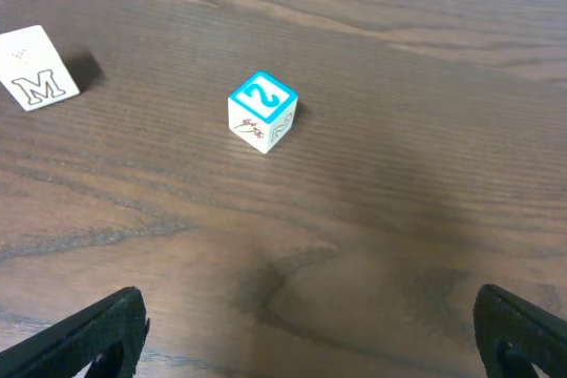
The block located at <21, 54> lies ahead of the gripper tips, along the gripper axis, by 4.8 inches.
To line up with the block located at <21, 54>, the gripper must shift left.
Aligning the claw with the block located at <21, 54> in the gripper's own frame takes 6.0 inches left and 2.4 inches up.
